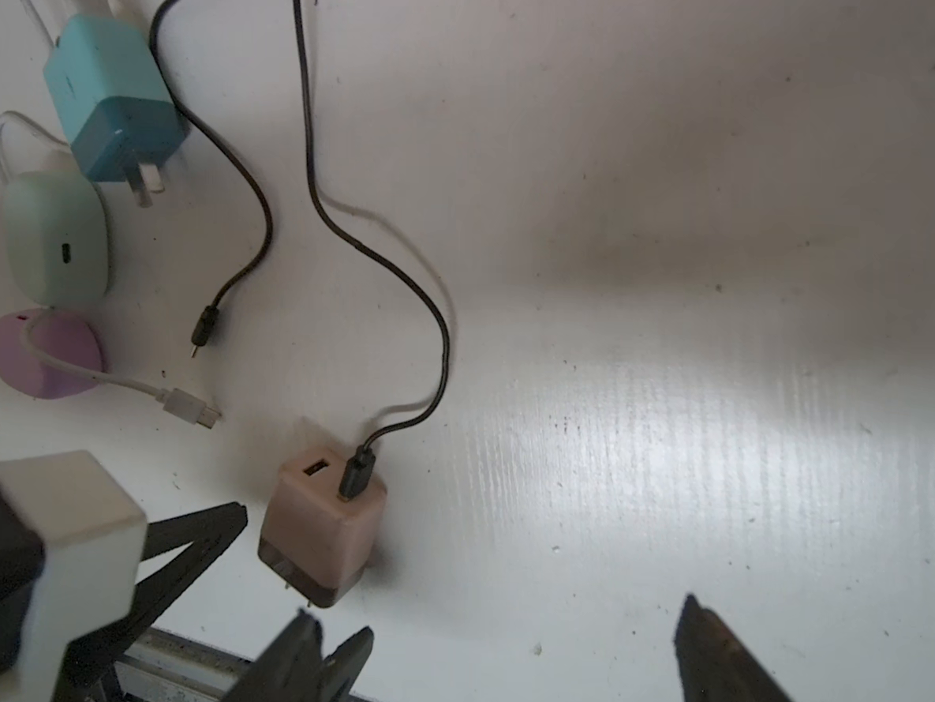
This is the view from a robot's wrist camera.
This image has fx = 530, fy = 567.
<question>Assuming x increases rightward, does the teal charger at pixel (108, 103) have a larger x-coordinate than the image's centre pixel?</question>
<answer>no</answer>
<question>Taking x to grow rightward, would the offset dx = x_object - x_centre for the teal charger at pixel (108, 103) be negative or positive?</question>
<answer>negative</answer>
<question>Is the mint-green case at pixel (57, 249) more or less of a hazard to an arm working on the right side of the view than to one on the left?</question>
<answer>less</answer>
